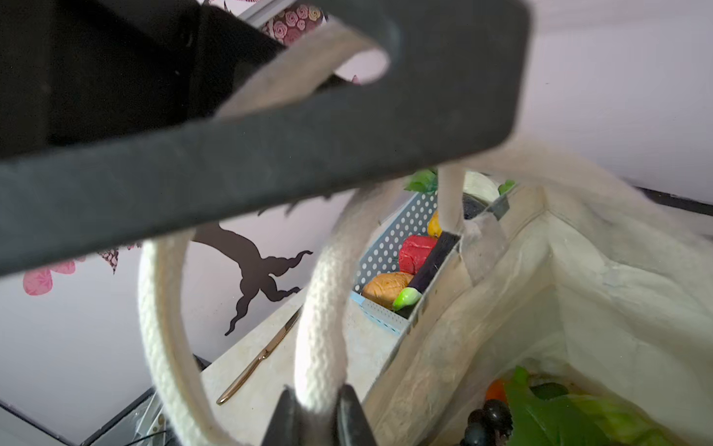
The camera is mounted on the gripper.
**Question:** Pick the farther one: pixel x=575, y=58 or pixel x=584, y=417.
**Answer:** The farther one is pixel x=575, y=58.

**Question:** From the camera, how far is pixel x=385, y=241 in centimeters?
**Answer:** The depth is 55.1 centimeters.

**Question:** Tell me how far it is between pixel x=394, y=423 and pixel x=584, y=417. Report lengths in centimeters.
**Answer:** My estimate is 14.0 centimeters.

**Question:** Distance from camera to pixel x=394, y=423: does it exceed 10 centimeters?
**Answer:** Yes

